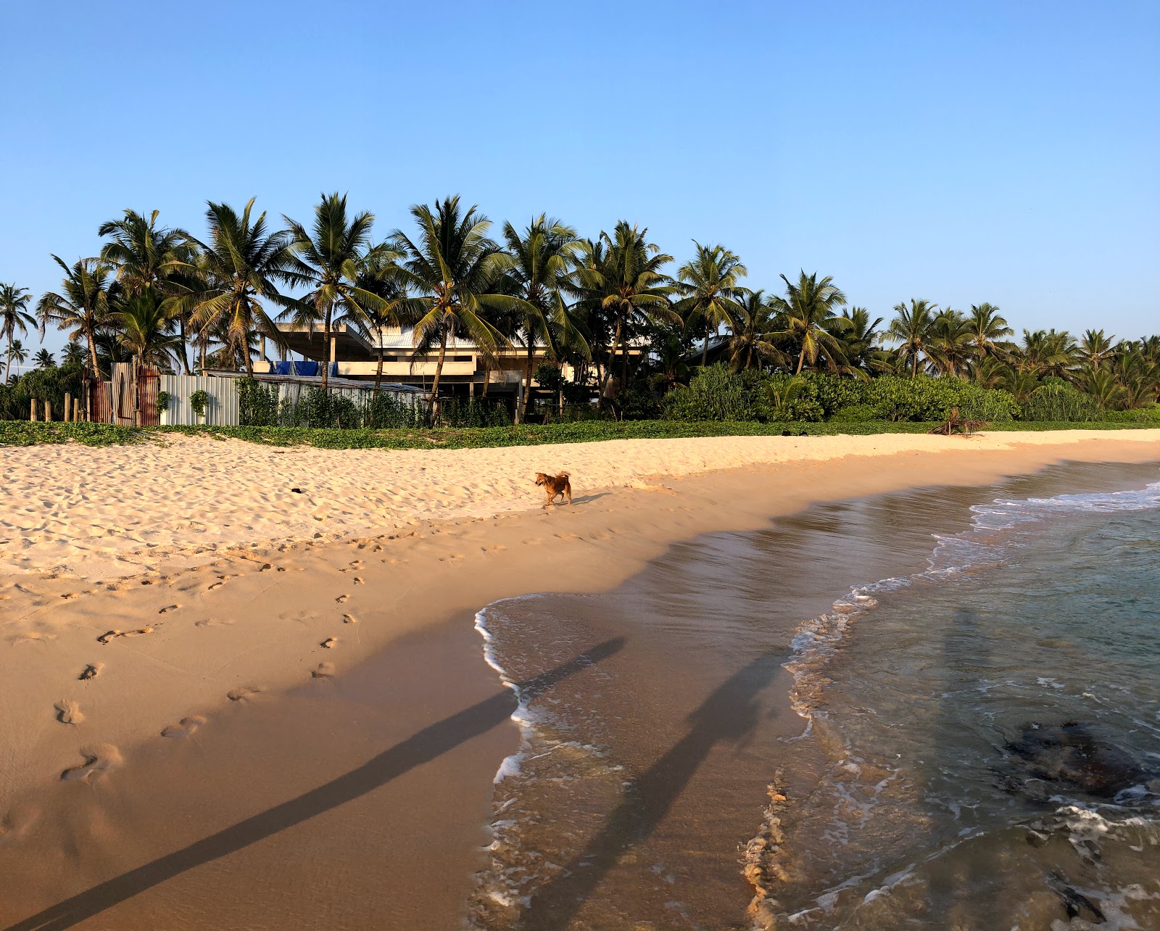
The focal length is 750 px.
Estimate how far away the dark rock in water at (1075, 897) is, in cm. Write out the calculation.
Edges: (1046, 875), (1105, 920)
Real span: about 28.2 cm
Apparent span = sqrt((1105 - 1046)^2 + (920 - 875)^2) = 74 px
Depth = focal length * real span / apparent span = 750 * 28.2 / 74 = 285.8 cm
